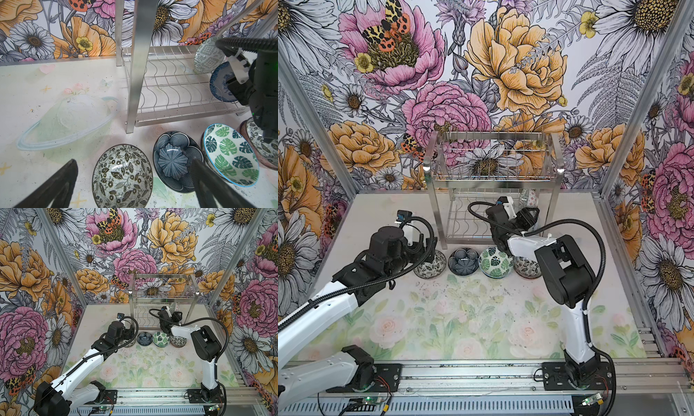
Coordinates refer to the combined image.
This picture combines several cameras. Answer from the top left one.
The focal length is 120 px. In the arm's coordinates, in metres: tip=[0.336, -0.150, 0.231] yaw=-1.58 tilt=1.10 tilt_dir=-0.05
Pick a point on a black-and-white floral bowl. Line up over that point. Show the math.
Black-and-white floral bowl: pixel (123, 177)
Where the gripper would land: (126, 183)
Gap right in the picture: about -0.006 m
Gap up in the picture: about 0.011 m
Picture right, in the arm's axes = (cos(yaw), sin(yaw)) = (cos(-1.58), sin(-1.58)) = (-0.009, -1.000)
Picture up, in the arm's axes = (-sin(yaw), cos(yaw)) = (1.000, -0.009)
Move = gap right * picture right + gap up * picture up = -0.006 * (-0.009, -1.000) + 0.011 * (1.000, -0.009) = (0.011, 0.006) m
New position = tip + move = (0.336, -0.150) + (0.011, 0.006) = (0.347, -0.144) m
Distance to move = sqrt(0.011^2 + 0.006^2) = 0.013 m
Already lined up (within 0.02 m)? 0.013 < 0.02, so yes
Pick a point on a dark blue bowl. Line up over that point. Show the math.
Dark blue bowl: pixel (172, 160)
Where the gripper would land: (126, 183)
Gap right in the picture: about 0.117 m
Gap up in the picture: about 0.044 m
Picture right, in the arm's axes = (cos(yaw), sin(yaw)) = (cos(-1.58), sin(-1.58)) = (-0.009, -1.000)
Picture up, in the arm's axes = (-sin(yaw), cos(yaw)) = (1.000, -0.009)
Move = gap right * picture right + gap up * picture up = 0.117 * (-0.009, -1.000) + 0.044 * (1.000, -0.009) = (0.043, -0.117) m
New position = tip + move = (0.336, -0.150) + (0.043, -0.117) = (0.379, -0.267) m
Distance to move = sqrt(0.043^2 + (-0.117)^2) = 0.125 m
Already lined up (within 0.02 m)? 0.125 >= 0.02, so no
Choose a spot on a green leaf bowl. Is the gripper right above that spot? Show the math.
Green leaf bowl: pixel (230, 154)
Where the gripper would land: (126, 183)
Gap right in the picture: about 0.261 m
Gap up in the picture: about 0.052 m
Picture right, in the arm's axes = (cos(yaw), sin(yaw)) = (cos(-1.58), sin(-1.58)) = (-0.009, -1.000)
Picture up, in the arm's axes = (-sin(yaw), cos(yaw)) = (1.000, -0.009)
Move = gap right * picture right + gap up * picture up = 0.261 * (-0.009, -1.000) + 0.052 * (1.000, -0.009) = (0.050, -0.261) m
New position = tip + move = (0.336, -0.150) + (0.050, -0.261) = (0.386, -0.411) m
Distance to move = sqrt(0.050^2 + (-0.261)^2) = 0.266 m
Lined up (within 0.02 m)? 0.266 >= 0.02, so no
